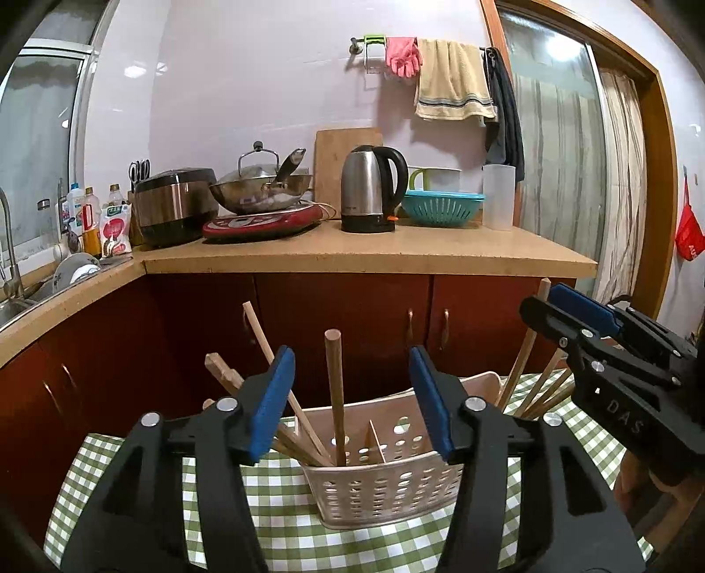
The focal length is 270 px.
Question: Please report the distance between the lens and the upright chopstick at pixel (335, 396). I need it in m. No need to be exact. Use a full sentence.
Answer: The estimated depth of the upright chopstick at pixel (335, 396) from the camera is 0.13m.

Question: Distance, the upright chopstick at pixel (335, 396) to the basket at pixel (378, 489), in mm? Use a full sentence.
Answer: Measured point to point, the upright chopstick at pixel (335, 396) and the basket at pixel (378, 489) are 113mm apart.

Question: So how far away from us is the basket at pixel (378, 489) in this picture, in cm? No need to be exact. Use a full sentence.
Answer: From where the picture was taken, the basket at pixel (378, 489) is about 17cm away.

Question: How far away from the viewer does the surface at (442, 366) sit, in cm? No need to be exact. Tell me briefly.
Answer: The depth of the surface at (442, 366) is 57cm.

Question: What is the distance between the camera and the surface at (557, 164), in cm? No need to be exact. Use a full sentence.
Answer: From where the picture was taken, the surface at (557, 164) is about 105cm away.

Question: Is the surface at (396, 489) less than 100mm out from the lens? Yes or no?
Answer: no

